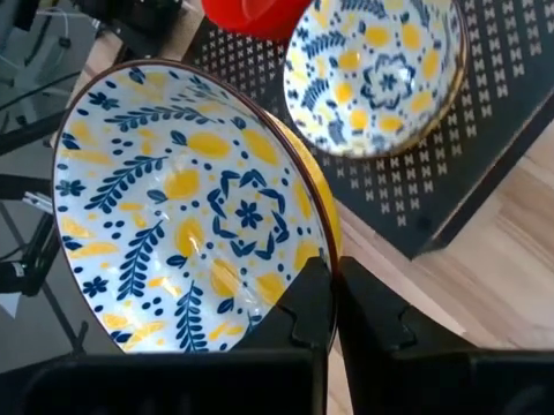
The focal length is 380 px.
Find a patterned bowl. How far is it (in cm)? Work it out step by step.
Position in the image: (375, 63)
Edges: (284, 78), (462, 78)
Size in the image = 462 - 284 = 178 px
True size: about 11.9 cm
Distance from the camera = focal length * true size / size in the image = 380 * 11.9 / 178 = 25.4 cm
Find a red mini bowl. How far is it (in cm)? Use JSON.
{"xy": [262, 19], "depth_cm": 30.1}
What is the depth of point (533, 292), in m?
0.370
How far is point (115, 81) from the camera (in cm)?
12.2
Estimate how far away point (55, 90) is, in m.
2.462
